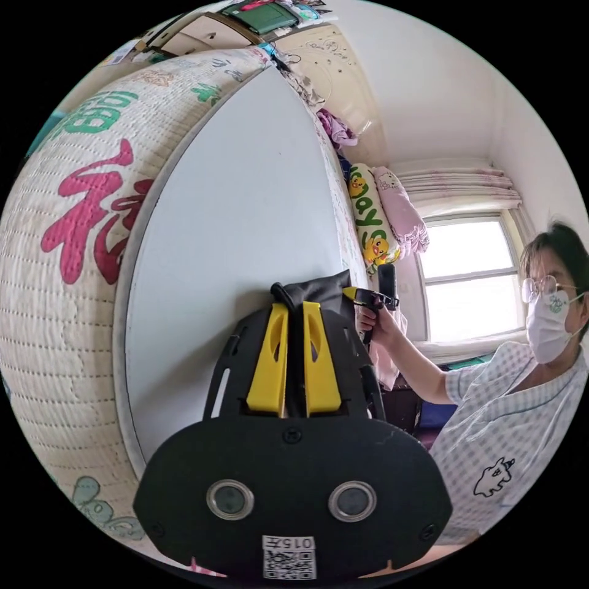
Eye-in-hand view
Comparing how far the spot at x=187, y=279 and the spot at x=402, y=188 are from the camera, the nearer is the spot at x=187, y=279.
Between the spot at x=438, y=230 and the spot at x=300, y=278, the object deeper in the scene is the spot at x=438, y=230.
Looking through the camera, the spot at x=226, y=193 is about 13.5 centimeters away.
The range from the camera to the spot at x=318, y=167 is 47.3 centimeters.
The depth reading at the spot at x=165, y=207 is 8.5 centimeters.
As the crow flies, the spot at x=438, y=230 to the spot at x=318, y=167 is 202.5 centimeters.
